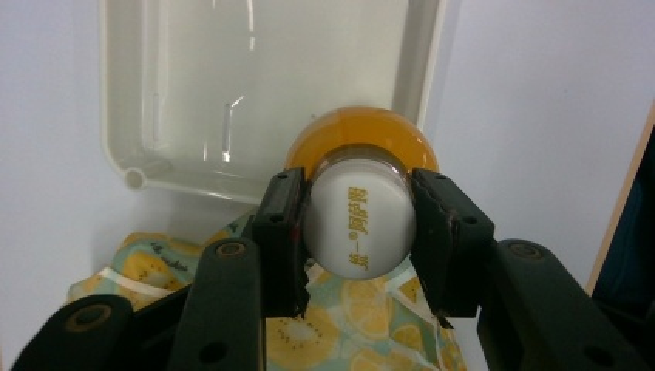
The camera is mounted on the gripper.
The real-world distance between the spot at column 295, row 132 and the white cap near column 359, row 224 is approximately 6in.
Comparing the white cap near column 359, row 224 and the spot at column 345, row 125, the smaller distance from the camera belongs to the white cap near column 359, row 224.
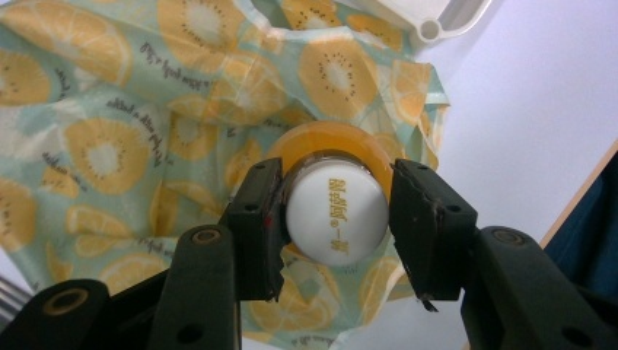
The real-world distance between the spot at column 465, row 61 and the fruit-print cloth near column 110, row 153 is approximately 10in.
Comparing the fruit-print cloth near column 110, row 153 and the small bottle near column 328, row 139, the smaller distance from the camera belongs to the small bottle.
